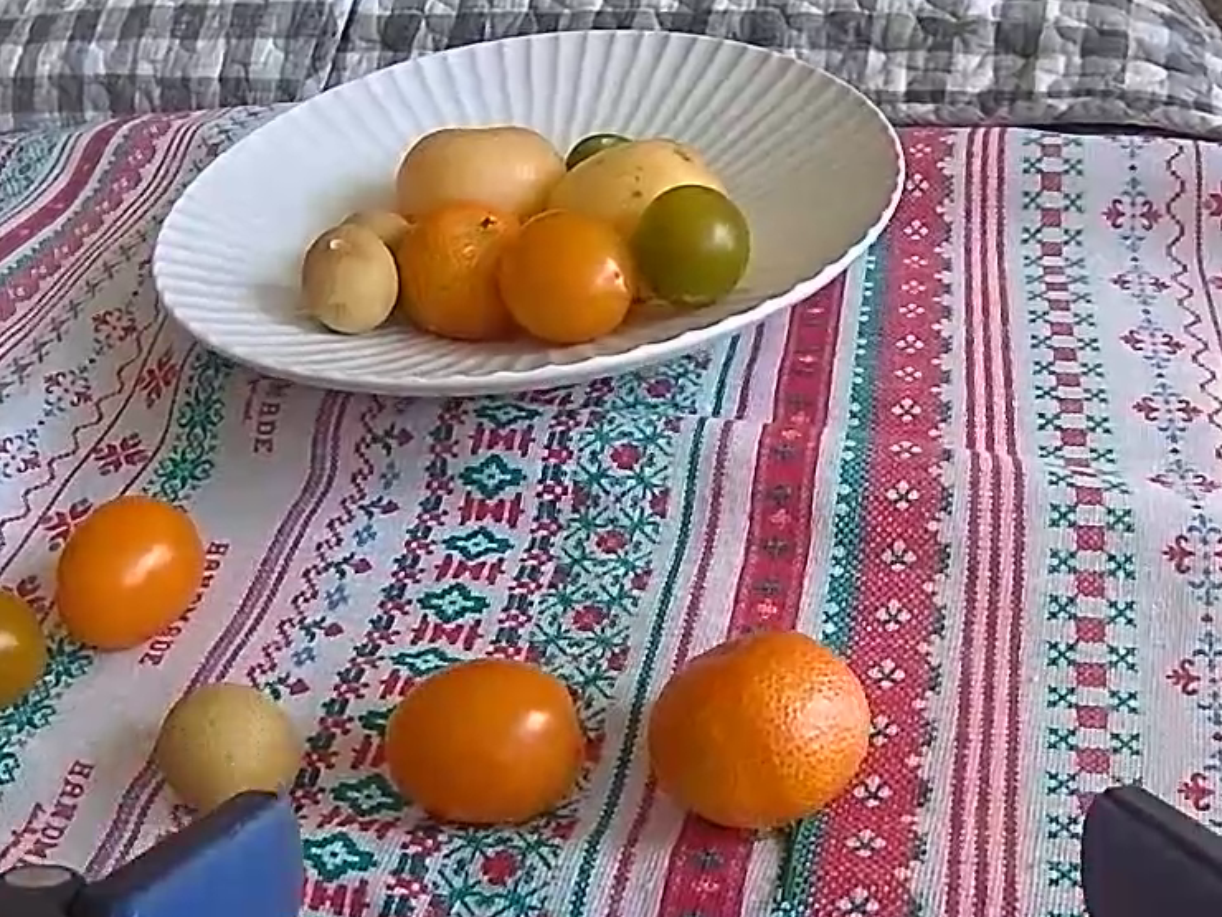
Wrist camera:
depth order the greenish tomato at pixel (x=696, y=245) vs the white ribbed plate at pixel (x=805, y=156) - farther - the white ribbed plate
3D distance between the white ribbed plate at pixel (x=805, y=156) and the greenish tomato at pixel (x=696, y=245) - 3.3 inches
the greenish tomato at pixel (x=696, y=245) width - 1.1 inches
